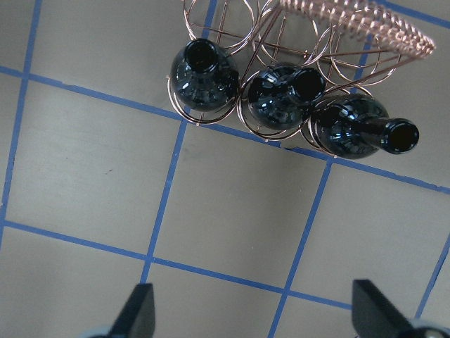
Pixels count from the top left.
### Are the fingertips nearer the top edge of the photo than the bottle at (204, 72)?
No.

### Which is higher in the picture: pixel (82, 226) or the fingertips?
In the picture, pixel (82, 226) appears higher than the fingertips.

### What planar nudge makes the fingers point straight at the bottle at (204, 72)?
Go 0.029 metres to the left and 0.123 metres up.

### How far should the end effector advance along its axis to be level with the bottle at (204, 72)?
Around 0.096 metres to go.

